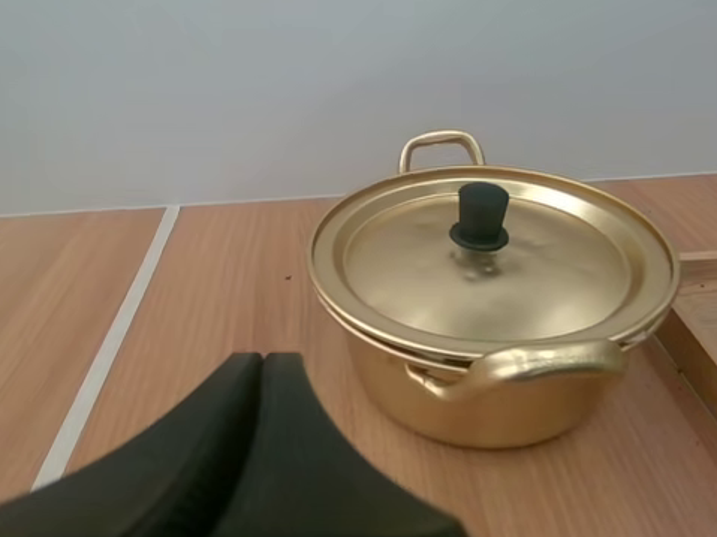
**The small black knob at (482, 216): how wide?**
The physical width of the small black knob at (482, 216) comes out to 2.0 centimeters.

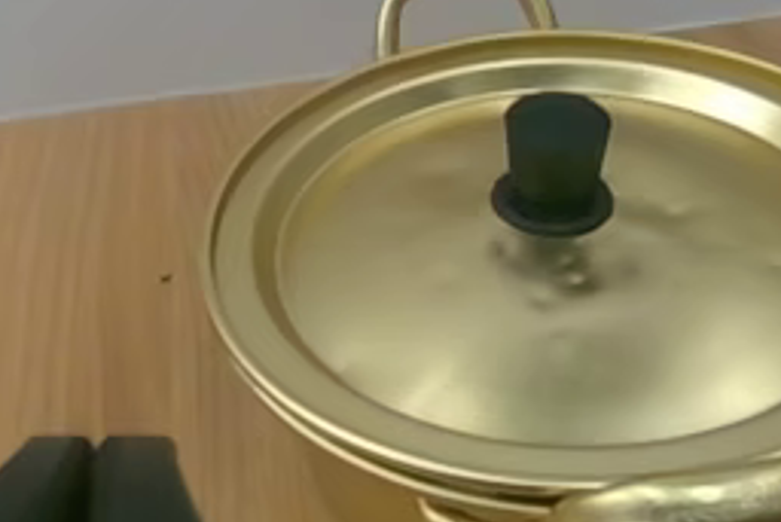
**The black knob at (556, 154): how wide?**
The physical width of the black knob at (556, 154) comes out to 2.1 centimeters.

